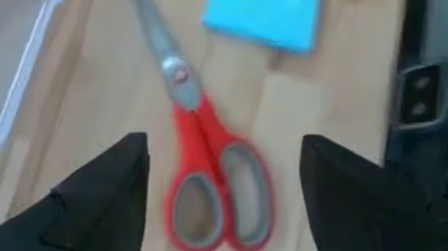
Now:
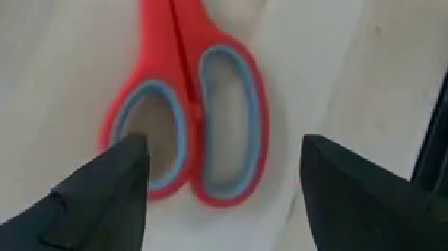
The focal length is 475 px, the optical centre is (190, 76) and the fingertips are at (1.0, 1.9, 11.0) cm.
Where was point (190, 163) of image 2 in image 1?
[225, 226]
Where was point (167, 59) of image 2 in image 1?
[199, 157]
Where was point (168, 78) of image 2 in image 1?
[202, 169]
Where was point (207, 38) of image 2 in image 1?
[224, 139]
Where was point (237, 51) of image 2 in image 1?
[244, 145]
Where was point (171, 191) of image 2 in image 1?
[214, 247]
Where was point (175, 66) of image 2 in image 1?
[206, 161]
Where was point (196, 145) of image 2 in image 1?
[227, 212]
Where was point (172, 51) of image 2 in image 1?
[202, 151]
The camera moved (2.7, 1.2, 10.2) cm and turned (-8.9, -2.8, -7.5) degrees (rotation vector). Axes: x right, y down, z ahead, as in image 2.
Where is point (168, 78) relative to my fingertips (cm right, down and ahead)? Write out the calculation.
Match in image 1: (202, 169)
Lens distortion: small
Corrected for the turn = (202, 169) rotated by (8.9, 2.8, 7.5) degrees = (218, 97)
Disparity in x = 218 - 168 = 50 px
Pixels from centre = 218 - 190 = 28 px
Depth = (focal length * move right - pixels from centre * move ahead) / disparity = (475 * 2.7 - 28 * 10.2) / 50 = (1282.5 - 285.6) / 50 = 996.9 / 50 = 19.9 cm
Right of the camera = (x - centre x) * depth / focal length = (168 - 190) * 19.9 / 475 = -0.9 cm
Down from the camera = (y - centre y) * depth / focal length = (78 - 76) * 19.9 / 475 = 0.1 cm
From the fingertips = (right, down, depth) - fingertips = (-0.9, 0.1, 19.9) - (1.0, 1.9, 11.0) = (-1.9, -1.8, 8.9) cm
Between the fingers? no
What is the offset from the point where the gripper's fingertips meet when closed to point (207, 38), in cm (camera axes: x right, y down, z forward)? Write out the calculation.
Match in image 1: (224, 139)
Lens distortion: small
Corrected for the turn = (224, 139) rotated by (8.9, 2.8, 7.5) degrees = (243, 71)
Disparity in x = 243 - 207 = 36 px
Pixels from centre = 243 - 190 = 53 px
Depth = (focal length * move right - pixels from centre * move ahead) / disparity = (475 * 2.7 - 53 * 10.2) / 36 = (1282.5 - 540.6) / 36 = 741.9 / 36 = 20.6 cm
Right of the camera = (x - centre x) * depth / focal length = (207 - 190) * 20.6 / 475 = 0.7 cm
Down from the camera = (y - centre y) * depth / focal length = (38 - 76) * 20.6 / 475 = -1.6 cm
From the fingertips = (right, down, depth) - fingertips = (0.7, -1.6, 20.6) - (1.0, 1.9, 11.0) = (-0.3, -3.5, 9.6) cm
Between the fingers? no
